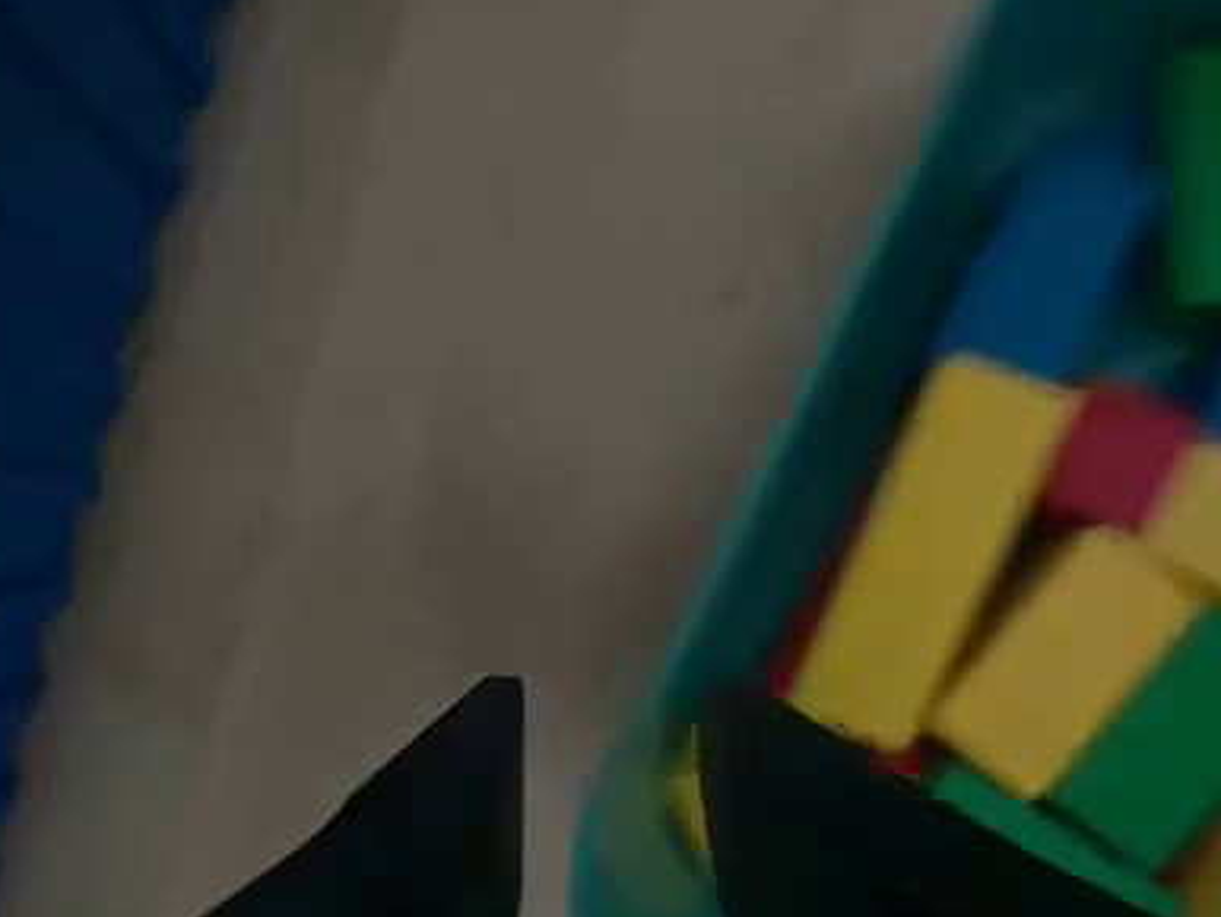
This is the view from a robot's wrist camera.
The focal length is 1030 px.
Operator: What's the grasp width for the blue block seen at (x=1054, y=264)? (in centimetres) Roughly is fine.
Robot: approximately 3 cm
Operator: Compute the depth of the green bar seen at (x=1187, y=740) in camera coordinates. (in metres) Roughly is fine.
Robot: approximately 0.23 m
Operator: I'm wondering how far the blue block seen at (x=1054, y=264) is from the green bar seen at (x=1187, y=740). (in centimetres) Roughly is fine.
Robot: approximately 11 cm
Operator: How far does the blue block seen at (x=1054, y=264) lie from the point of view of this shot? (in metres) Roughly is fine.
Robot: approximately 0.24 m
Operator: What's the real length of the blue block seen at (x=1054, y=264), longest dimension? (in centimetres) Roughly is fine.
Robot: approximately 6 cm
